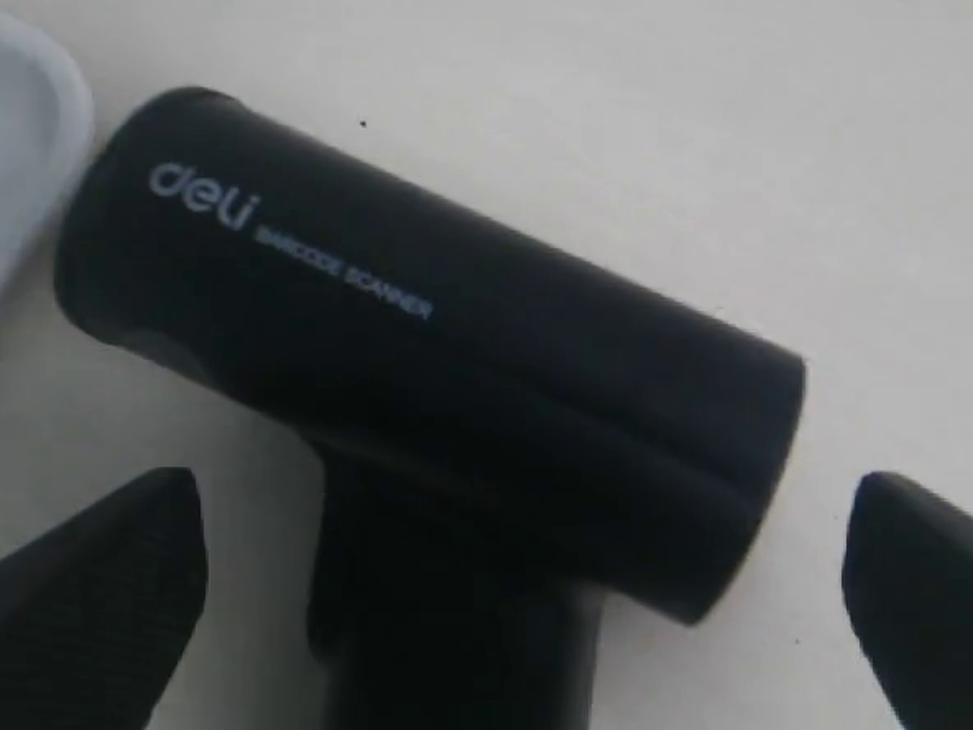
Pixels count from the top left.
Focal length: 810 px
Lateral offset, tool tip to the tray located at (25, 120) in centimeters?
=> Left: 12.5 cm
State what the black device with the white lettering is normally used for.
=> It is normally used to read barcodes on products or packages.
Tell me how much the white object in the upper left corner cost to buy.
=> I can't tell what it cost from the photo.
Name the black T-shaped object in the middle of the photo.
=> A barcode scanner
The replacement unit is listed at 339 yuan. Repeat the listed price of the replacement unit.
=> The replacement unit is listed at 339 yuan.
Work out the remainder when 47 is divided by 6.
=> The remainder is 5
